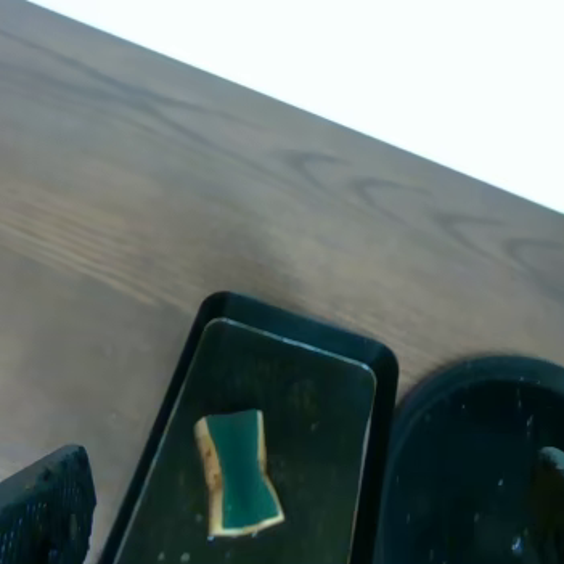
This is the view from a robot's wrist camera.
**Question:** Which way is the sponge from the fingertips, left or right, and how far?
**Answer:** Left by 1.9 inches.

**Question:** In the direction the gripper is pointing, how far off is the sponge?
**Answer:** 8.1 inches.

**Question:** Check the wrist cam and decide if the hand goes up or down to aim at the sponge.
**Answer:** Down.

